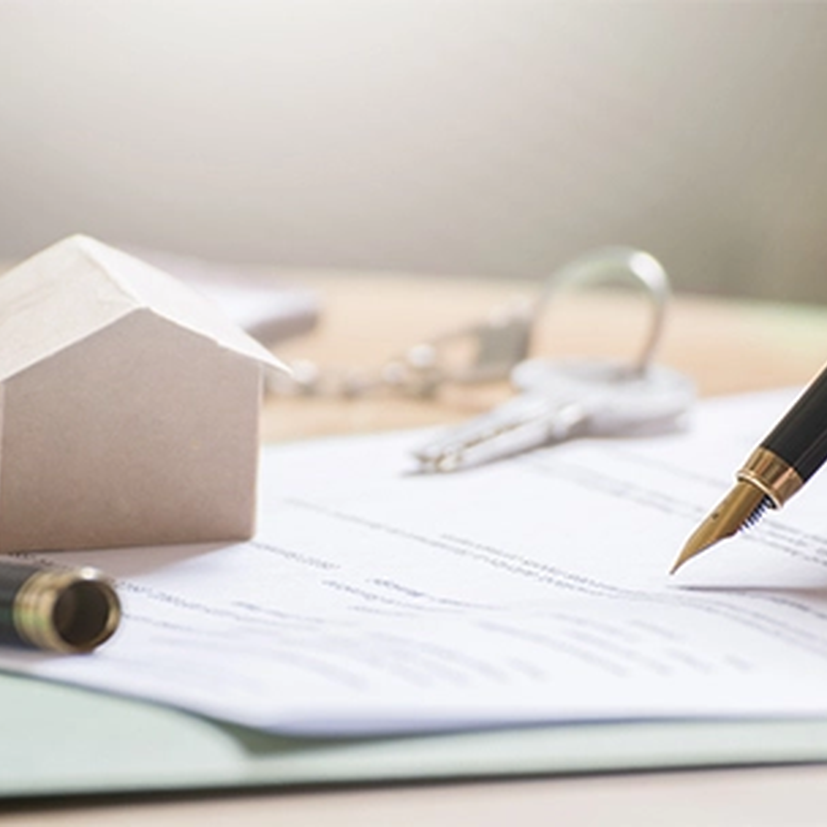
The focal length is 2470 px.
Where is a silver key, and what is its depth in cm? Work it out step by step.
Pixel: (564, 409)
Edges: (414, 452), (689, 379)
Size in pixels = sqrt((689 - 414)^2 + (452 - 379)^2) = 285 px
True size: about 6.6 cm
Depth = focal length * true size / size in pixels = 2470 * 6.6 / 285 = 57.2 cm
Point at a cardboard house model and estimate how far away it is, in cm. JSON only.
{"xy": [102, 406], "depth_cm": 44.9}
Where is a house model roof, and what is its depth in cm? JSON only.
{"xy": [80, 308], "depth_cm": 45.6}
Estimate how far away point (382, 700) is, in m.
0.372
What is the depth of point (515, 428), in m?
0.549
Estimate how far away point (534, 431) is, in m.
0.550
